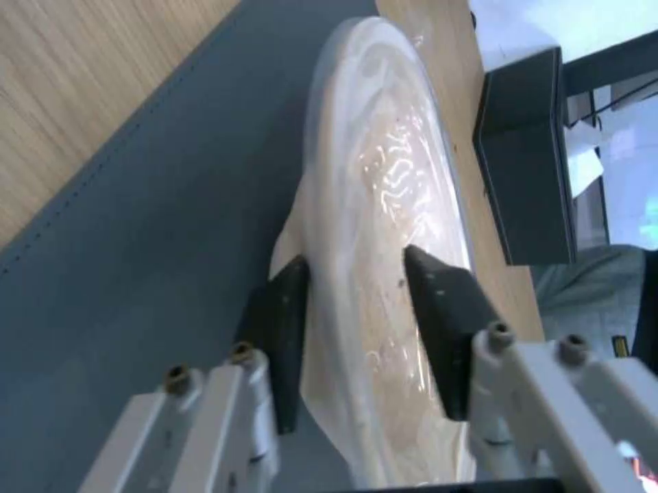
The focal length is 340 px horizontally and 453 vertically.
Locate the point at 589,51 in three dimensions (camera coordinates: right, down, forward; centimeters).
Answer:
(33.0, -19.4, 42.2)

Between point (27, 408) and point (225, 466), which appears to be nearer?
point (225, 466)

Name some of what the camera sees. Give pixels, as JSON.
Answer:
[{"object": "shallow beige bowl", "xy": [384, 177]}]

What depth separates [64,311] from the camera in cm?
11.4

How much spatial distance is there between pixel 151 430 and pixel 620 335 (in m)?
1.164

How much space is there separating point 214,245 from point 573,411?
140 mm

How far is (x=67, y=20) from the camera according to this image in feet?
0.388

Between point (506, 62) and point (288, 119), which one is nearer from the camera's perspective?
point (288, 119)

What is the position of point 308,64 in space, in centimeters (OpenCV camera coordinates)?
(-1.4, -9.0, 21.1)

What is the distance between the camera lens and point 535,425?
0.068 m

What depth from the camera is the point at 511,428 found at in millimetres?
77

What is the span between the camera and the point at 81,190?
11.9cm

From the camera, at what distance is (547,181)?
0.417 meters

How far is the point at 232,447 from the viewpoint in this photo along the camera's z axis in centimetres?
7.1

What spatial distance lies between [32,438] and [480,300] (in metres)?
0.143

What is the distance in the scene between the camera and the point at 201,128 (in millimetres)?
155

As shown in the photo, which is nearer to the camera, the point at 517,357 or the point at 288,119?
the point at 517,357

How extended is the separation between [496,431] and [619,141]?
2.767 metres
